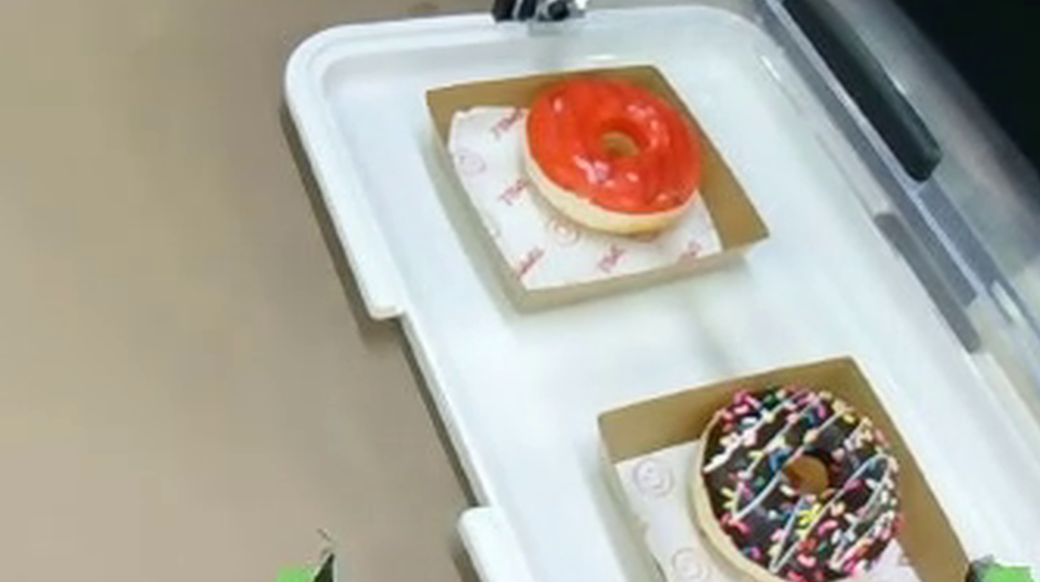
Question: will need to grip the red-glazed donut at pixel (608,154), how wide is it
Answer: 3.5 inches.

